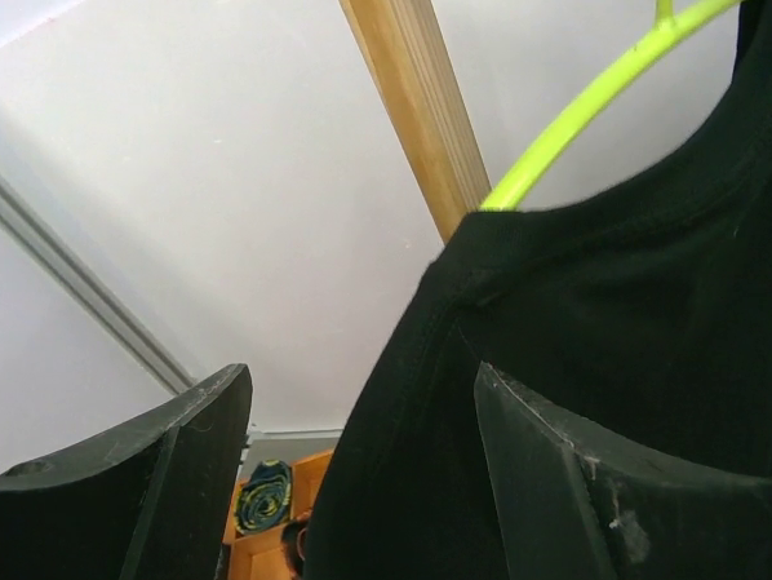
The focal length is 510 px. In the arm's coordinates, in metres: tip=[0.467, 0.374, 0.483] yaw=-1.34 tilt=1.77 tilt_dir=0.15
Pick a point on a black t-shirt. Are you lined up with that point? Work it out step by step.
Black t-shirt: at (631, 302)
Where the gripper would land if lowered straight down: (373, 396)
Offset right in the picture ≈ 0.089 m
Offset up in the picture ≈ 0.044 m
Picture right, in the arm's axes = (cos(yaw), sin(yaw)) = (cos(-1.34), sin(-1.34)) = (0.229, -0.973)
Picture up, in the arm's axes = (-sin(yaw), cos(yaw)) = (0.973, 0.229)
Move = offset right × picture right + offset up × picture up = 0.089 × (0.229, -0.973) + 0.044 × (0.973, 0.229) = (0.063, -0.077) m
Goal = tip + move = (0.467, 0.374) + (0.063, -0.077) = (0.530, 0.297) m
Distance to move = √(0.063² + (-0.077)²) = 0.099 m
Lined up (within 0.02 m)? 0.099 ≥ 0.02, so no
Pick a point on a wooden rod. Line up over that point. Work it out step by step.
Wooden rod: at (396, 32)
Where the gripper would land if lowered straight down: (373, 396)
Offset right in the picture ≈ 0.041 m
Offset up in the picture ≈ 0.098 m
Picture right, in the arm's axes = (cos(yaw), sin(yaw)) = (cos(-1.34), sin(-1.34)) = (0.229, -0.973)
Picture up, in the arm's axes = (-sin(yaw), cos(yaw)) = (0.973, 0.229)
Move = offset right × picture right + offset up × picture up = 0.041 × (0.229, -0.973) + 0.098 × (0.973, 0.229) = (0.105, -0.017) m
Goal = tip + move = (0.467, 0.374) + (0.105, -0.017) = (0.572, 0.357) m
Distance to move = √(0.105² + (-0.017)²) = 0.106 m
Lined up before the move (within 0.02 m)? 0.106 ≥ 0.02, so no
